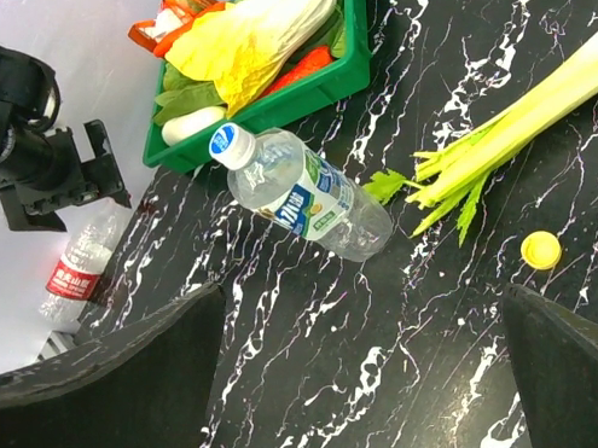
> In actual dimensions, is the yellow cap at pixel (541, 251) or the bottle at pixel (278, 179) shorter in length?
yellow cap
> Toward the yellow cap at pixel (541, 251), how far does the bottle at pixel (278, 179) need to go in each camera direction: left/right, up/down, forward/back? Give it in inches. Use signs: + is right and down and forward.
[8, 2, 1]
